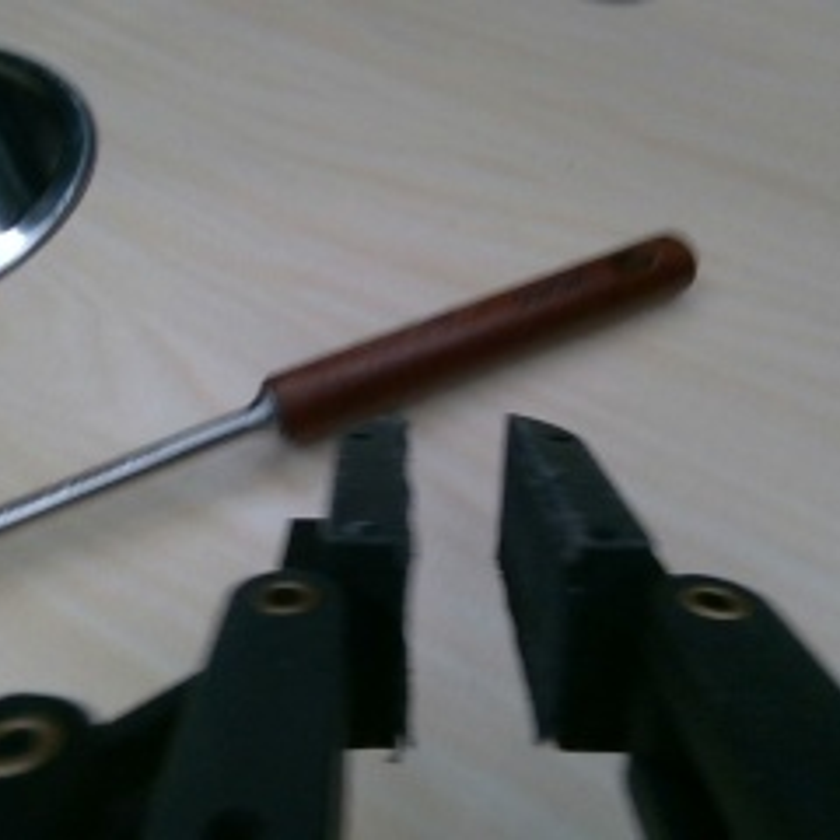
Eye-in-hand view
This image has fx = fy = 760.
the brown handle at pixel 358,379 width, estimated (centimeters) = 1.5
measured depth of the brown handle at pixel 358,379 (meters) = 0.189
